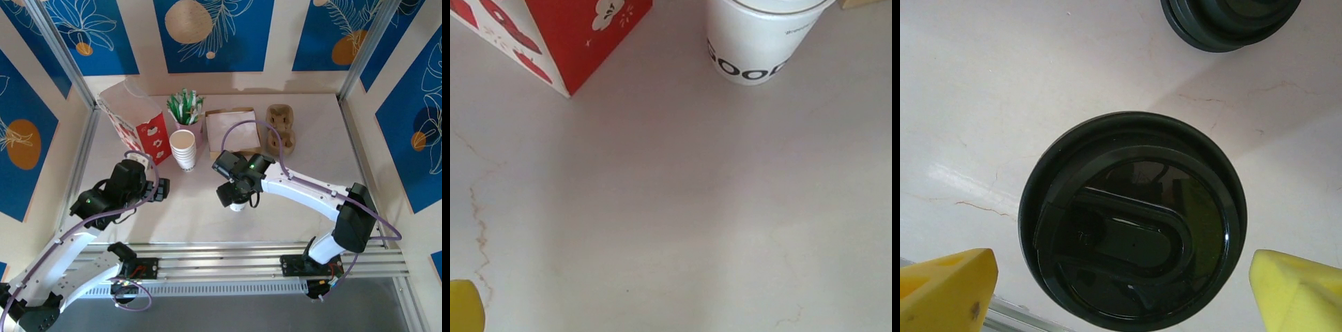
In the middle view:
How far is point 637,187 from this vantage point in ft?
1.02

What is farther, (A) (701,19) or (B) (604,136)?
(A) (701,19)

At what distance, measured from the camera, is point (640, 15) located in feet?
1.13

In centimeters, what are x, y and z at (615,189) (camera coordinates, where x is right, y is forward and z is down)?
(-4.0, 31.1, 1.7)

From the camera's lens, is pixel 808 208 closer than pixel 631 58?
Yes

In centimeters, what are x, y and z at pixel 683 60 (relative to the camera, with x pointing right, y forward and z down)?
(1.0, 33.9, -8.6)

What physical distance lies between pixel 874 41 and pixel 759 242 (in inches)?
7.77

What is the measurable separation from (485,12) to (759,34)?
182mm

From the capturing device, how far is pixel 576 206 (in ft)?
1.01

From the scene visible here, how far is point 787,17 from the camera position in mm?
225

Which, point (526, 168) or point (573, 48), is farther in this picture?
point (526, 168)

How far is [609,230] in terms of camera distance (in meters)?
0.30

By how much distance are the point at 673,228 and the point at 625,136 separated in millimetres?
79

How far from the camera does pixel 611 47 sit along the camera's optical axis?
0.34 m

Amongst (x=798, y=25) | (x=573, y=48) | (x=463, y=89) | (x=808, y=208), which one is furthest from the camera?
(x=463, y=89)

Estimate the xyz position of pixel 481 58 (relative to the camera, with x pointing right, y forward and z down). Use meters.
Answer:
(-0.154, 0.341, -0.087)

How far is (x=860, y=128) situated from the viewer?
0.32 metres

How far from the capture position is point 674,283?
293 mm

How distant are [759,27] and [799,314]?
190mm

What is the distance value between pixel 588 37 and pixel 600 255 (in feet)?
0.50

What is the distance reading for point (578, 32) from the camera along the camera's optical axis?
0.28m

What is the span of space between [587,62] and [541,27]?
76 millimetres

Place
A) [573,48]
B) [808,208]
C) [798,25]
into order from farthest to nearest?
[808,208] → [573,48] → [798,25]
